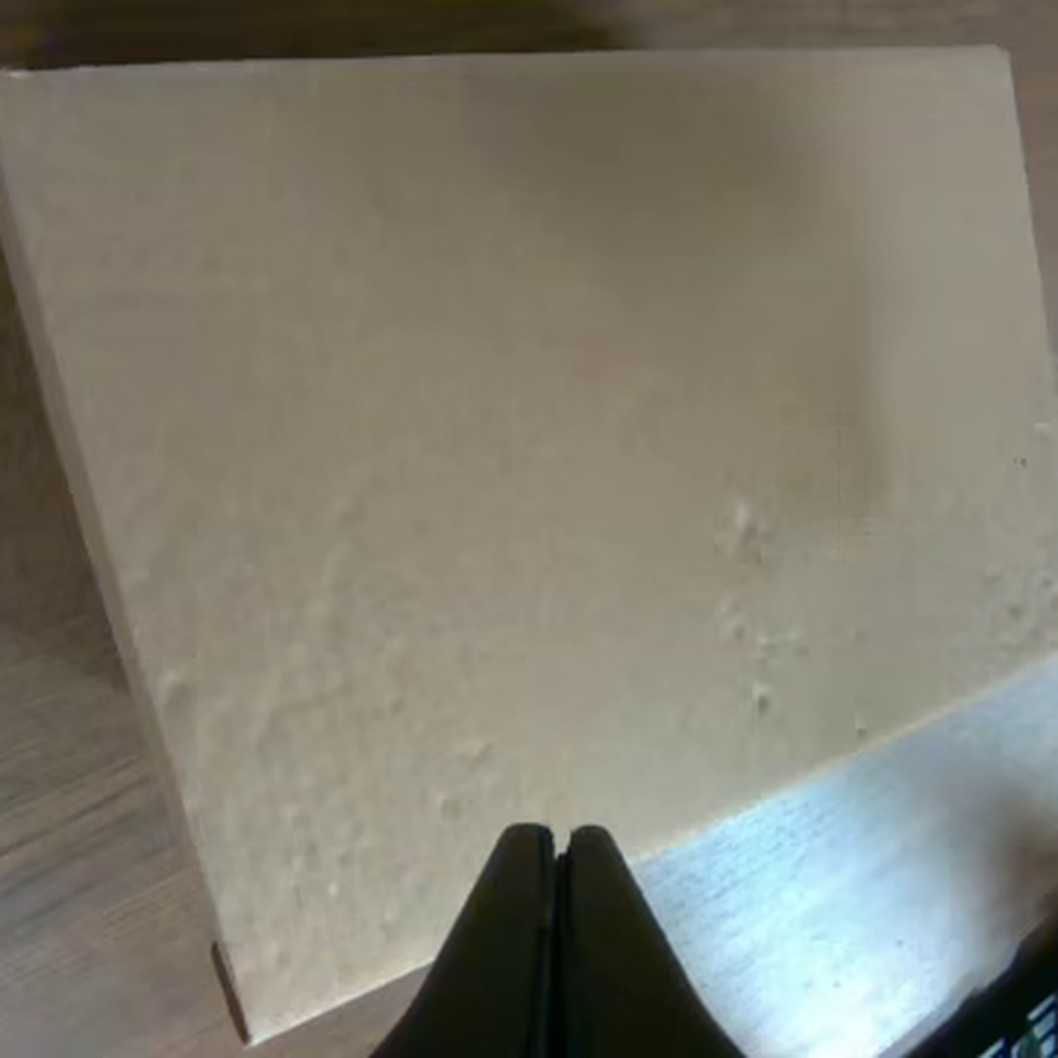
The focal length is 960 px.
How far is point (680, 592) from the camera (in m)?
0.172
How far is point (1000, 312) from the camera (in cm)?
20.8
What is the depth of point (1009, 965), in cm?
52.8
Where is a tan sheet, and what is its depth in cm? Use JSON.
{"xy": [545, 348], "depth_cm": 15.9}
